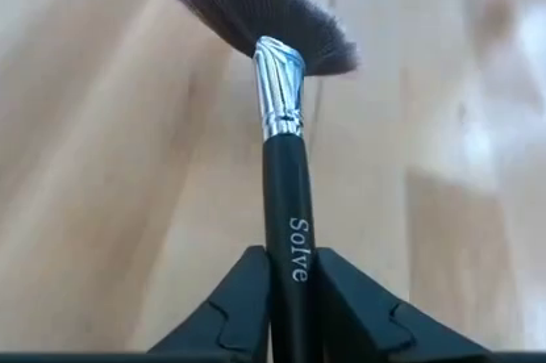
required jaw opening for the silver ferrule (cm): 1.3
